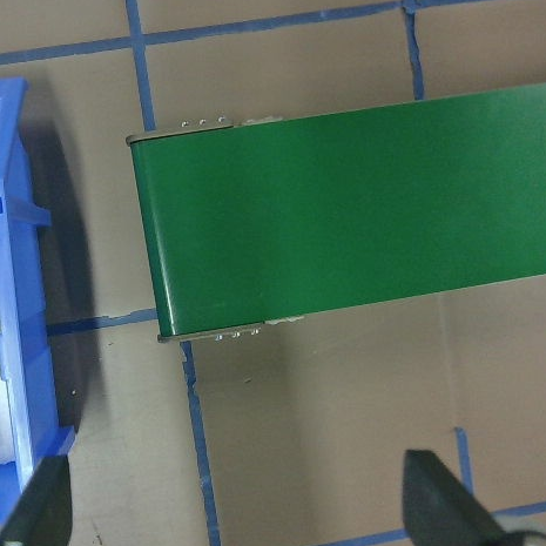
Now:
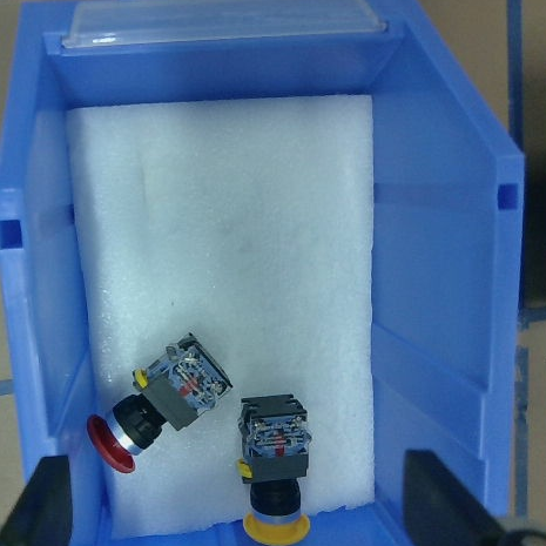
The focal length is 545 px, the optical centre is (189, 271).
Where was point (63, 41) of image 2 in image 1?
out of view
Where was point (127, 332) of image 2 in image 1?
out of view
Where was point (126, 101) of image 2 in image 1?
out of view
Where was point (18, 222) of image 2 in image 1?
out of view
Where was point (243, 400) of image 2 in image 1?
out of view
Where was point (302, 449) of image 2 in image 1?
out of view
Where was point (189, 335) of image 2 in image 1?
out of view
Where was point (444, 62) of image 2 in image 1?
[0, 126]
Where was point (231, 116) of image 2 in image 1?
out of view
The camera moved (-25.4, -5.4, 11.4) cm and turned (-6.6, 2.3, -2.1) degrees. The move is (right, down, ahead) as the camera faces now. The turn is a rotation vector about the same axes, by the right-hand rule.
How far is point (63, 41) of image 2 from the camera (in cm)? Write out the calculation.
In image 1: out of view, so can't triangulate
Estimated depth ~ 25.6 cm
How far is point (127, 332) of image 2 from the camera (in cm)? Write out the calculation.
In image 1: out of view, so can't triangulate
Estimated depth ~ 31.5 cm
